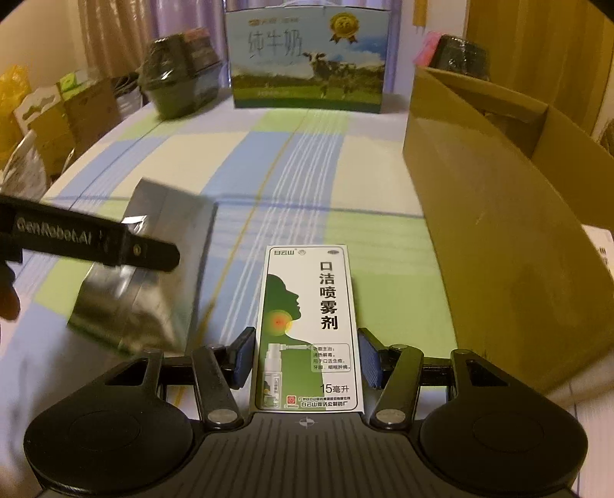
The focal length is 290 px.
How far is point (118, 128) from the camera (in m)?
0.48
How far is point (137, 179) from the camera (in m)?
0.33
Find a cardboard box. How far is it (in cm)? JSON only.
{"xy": [506, 199], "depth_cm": 12.0}
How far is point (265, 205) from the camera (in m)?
0.28
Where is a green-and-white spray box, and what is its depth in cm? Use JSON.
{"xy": [306, 358], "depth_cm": 11.6}
